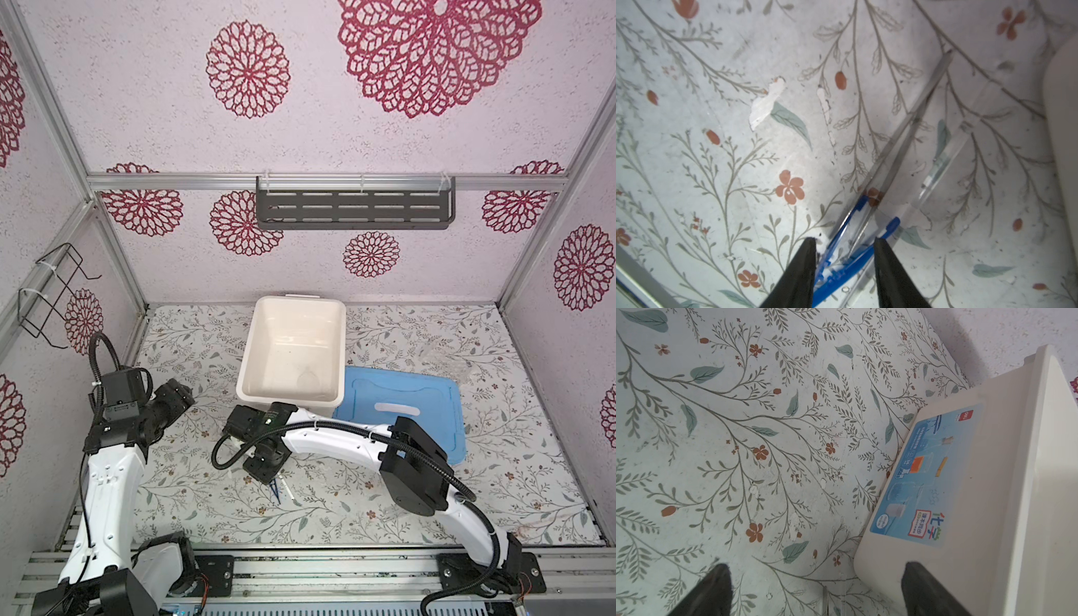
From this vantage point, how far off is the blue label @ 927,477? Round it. approximately 0.28 metres
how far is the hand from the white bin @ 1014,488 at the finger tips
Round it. approximately 0.17 metres
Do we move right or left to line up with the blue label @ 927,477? right
